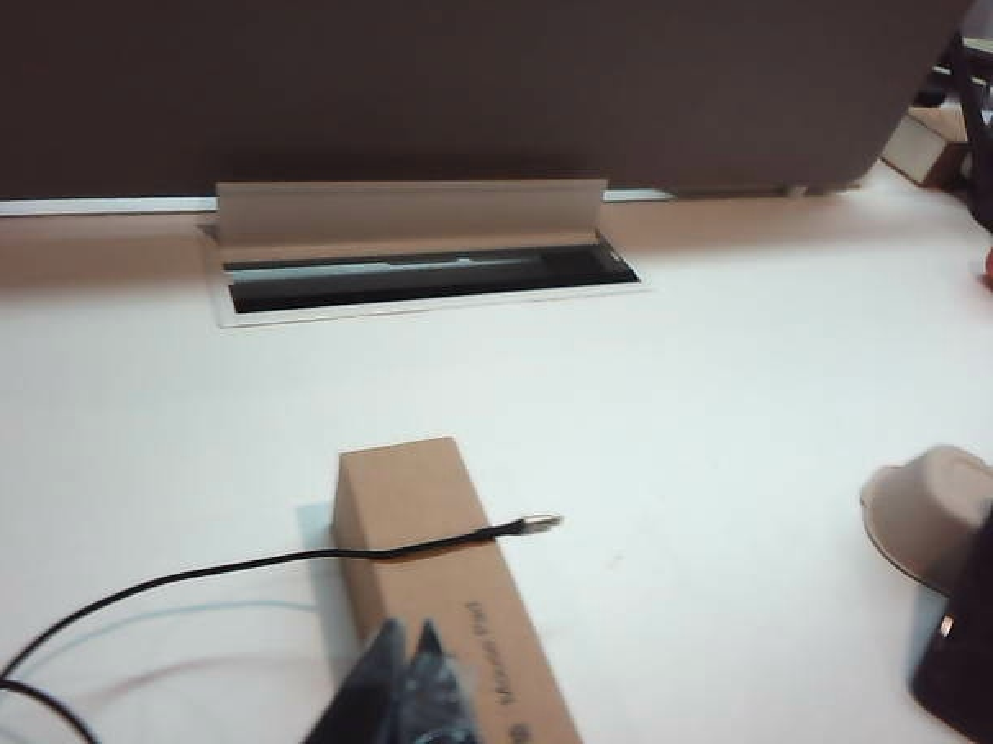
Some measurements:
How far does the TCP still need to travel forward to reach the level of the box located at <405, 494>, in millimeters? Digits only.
238
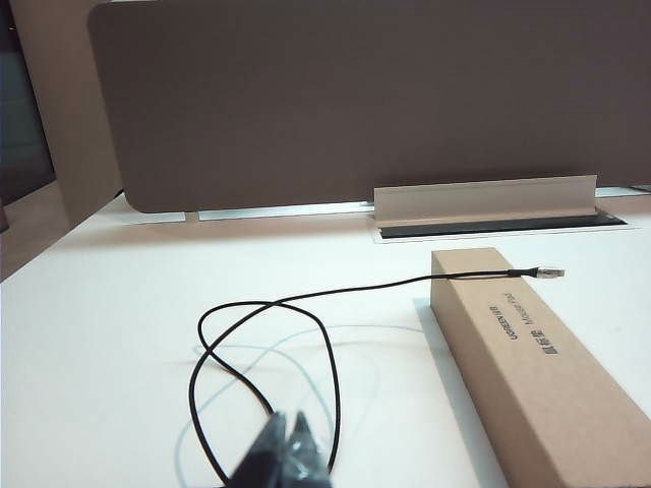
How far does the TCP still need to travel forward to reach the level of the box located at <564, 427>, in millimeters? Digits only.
108
